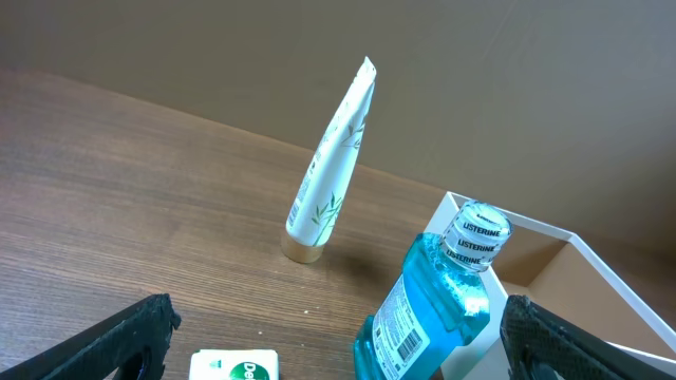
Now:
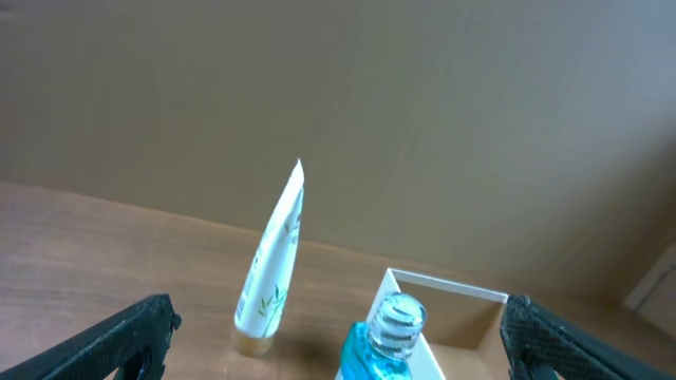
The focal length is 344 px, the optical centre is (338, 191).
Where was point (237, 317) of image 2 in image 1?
[288, 223]
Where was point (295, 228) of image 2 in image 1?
[359, 131]
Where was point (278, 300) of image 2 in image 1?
[333, 209]
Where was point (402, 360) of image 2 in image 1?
[476, 273]
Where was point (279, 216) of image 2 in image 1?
[342, 117]
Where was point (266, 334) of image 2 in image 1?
[317, 243]
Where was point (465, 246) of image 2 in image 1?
[524, 184]
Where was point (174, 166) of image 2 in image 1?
[226, 72]
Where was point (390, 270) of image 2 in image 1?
[450, 194]
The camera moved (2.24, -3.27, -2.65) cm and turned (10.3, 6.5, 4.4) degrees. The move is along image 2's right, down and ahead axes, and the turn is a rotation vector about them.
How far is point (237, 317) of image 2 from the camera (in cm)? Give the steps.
Same point in image 1: (288, 223)
Lens distortion: small
Without the rotation = (288, 223) rotated by (-10.3, -6.5, -4.4) degrees = (250, 294)
Shift in y = 294 - 317 = -23 px
Pixels from centre = 294 - 191 = 103 px
Depth = (focal length * move down - pixels from centre * move ahead) / shift = (344 * (-3.27) - 103 * (-2.65)) / (-23) = (-1124.88 - (-272.95)) / (-23) = -851.93 / (-23) = 37.0 cm
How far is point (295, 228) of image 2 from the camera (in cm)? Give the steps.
Same point in image 1: (359, 131)
Lens distortion: small
Without the rotation = (359, 131) rotated by (-10.3, -6.5, -4.4) degrees = (318, 194)
Shift in y = 194 - 228 = -34 px
Pixels from centre = 194 - 191 = 3 px
Depth = (focal length * move down - pixels from centre * move ahead) / shift = (344 * (-3.27) - 3 * (-2.65)) / (-34) = (-1124.88 - (-7.95)) / (-34) = -1116.93 / (-34) = 32.9 cm
